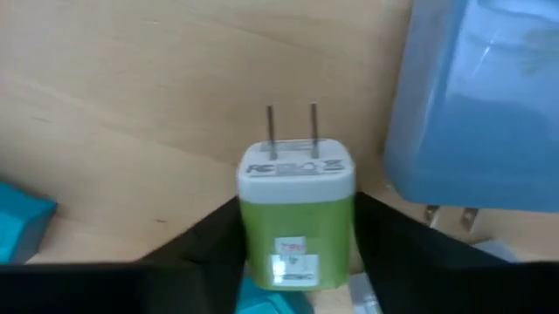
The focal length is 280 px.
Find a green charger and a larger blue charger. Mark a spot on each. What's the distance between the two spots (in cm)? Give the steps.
Green charger: pixel (297, 217), depth ≈ 8.1 cm
Larger blue charger: pixel (480, 104), depth ≈ 6.6 cm
Gap across the image ≈ 5.1 cm
Depth gap = 8.1 − 6.6 = 1.5 cm
Distance = √(gap across the image² + depth gap²) = √(5.1² + 1.5²) = 5.3 cm
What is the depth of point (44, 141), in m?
0.11
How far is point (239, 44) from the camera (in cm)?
8.9
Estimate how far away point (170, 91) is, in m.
0.10
